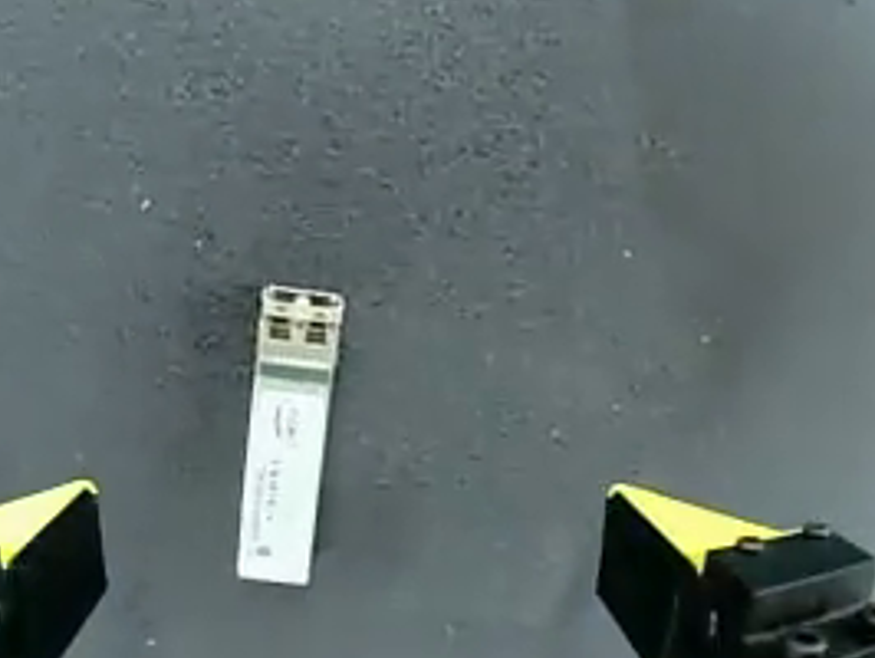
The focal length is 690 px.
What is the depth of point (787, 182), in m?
0.13
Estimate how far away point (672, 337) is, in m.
0.13
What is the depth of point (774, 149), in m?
0.13
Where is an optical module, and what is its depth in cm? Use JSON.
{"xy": [284, 478], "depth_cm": 12.4}
